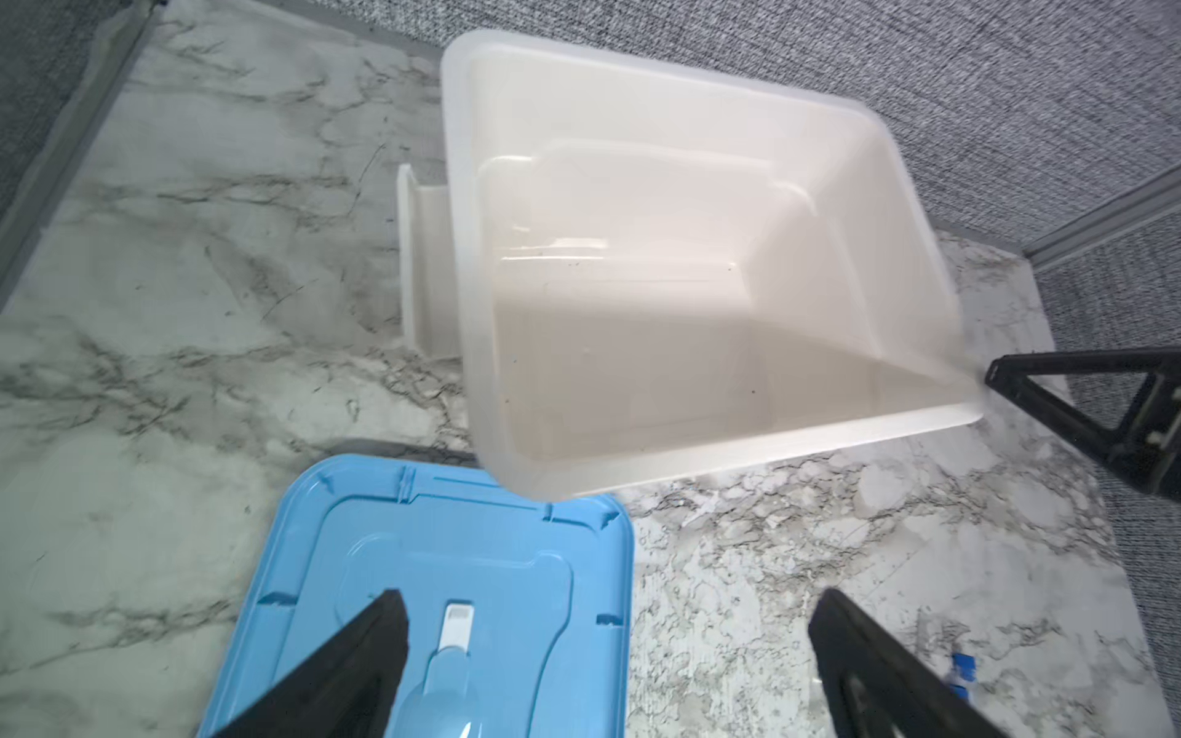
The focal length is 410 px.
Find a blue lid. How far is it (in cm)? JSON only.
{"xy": [498, 562], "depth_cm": 30.3}
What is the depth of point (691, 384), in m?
0.403
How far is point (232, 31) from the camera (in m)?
0.362
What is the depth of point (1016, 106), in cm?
49.2
